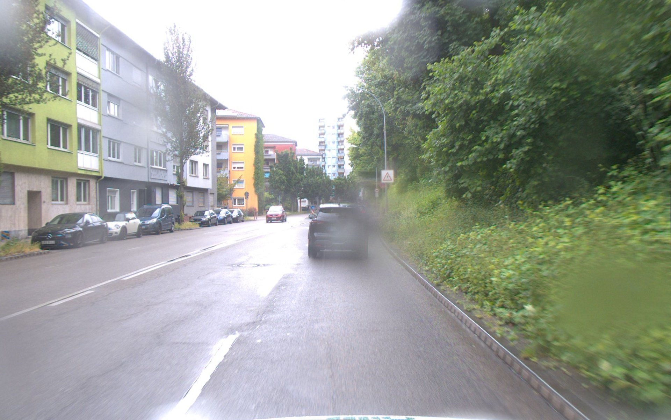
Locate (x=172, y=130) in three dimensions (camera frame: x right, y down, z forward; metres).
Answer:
(-12.61, -5.39, 42.16)

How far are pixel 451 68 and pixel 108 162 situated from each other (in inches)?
1271

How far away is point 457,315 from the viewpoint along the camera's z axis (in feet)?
26.1

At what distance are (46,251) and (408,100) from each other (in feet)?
47.6

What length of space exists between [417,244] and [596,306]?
1033cm

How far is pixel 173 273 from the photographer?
12.5 meters

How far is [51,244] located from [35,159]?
7624 mm

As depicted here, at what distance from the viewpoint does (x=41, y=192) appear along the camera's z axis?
30.0m

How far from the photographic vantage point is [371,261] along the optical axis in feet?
52.6

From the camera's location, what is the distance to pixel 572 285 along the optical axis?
17.1 ft

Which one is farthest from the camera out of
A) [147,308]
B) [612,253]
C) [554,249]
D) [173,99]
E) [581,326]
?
[173,99]

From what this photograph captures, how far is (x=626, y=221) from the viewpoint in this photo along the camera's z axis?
583 centimetres

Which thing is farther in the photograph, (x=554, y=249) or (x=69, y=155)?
(x=69, y=155)

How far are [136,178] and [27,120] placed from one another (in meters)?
14.2

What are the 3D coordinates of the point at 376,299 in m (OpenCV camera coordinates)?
(0.59, 1.48, 9.42)

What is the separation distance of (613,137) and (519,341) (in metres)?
6.07

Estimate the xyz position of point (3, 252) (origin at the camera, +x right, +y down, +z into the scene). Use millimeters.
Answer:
(-11359, 1477, 19004)

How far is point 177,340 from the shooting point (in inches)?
251

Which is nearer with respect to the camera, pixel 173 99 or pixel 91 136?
pixel 91 136

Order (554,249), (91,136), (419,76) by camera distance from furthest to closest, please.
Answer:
(91,136)
(419,76)
(554,249)

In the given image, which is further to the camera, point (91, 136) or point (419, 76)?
point (91, 136)

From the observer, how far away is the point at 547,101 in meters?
9.15

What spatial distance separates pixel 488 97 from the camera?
10.8 m
